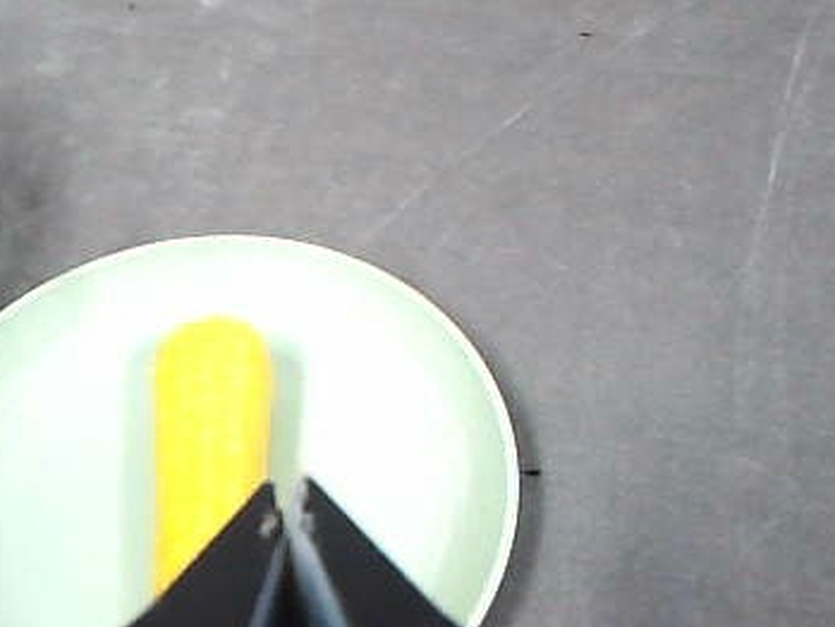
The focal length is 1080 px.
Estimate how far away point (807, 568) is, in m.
0.33
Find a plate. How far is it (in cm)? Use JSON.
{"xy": [5, 498], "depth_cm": 36.1}
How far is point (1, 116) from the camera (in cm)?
50.8
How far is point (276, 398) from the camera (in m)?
0.38
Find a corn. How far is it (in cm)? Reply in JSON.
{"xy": [206, 436], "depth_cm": 33.1}
